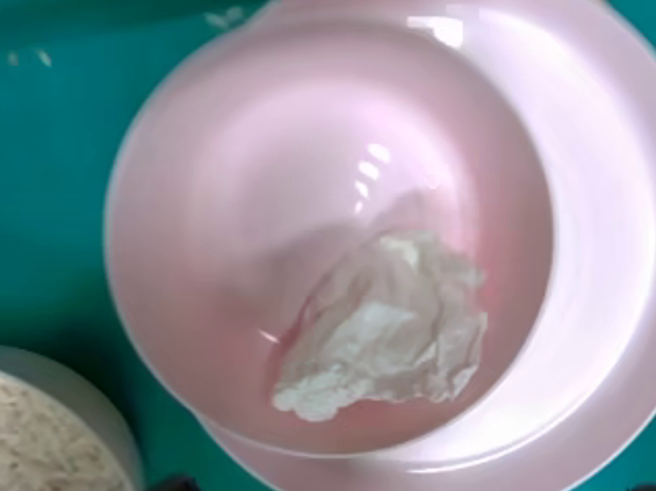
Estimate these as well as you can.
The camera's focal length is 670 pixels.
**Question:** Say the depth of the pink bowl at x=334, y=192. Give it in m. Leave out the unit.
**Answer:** 0.222

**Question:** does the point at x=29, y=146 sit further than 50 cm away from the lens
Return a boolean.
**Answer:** False

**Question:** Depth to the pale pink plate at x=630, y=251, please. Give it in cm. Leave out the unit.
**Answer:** 22.4

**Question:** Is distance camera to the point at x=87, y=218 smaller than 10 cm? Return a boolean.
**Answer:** False

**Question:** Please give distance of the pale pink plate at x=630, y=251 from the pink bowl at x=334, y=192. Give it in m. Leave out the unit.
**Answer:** 0.106

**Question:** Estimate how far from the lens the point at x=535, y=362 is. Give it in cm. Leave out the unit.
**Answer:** 23.3

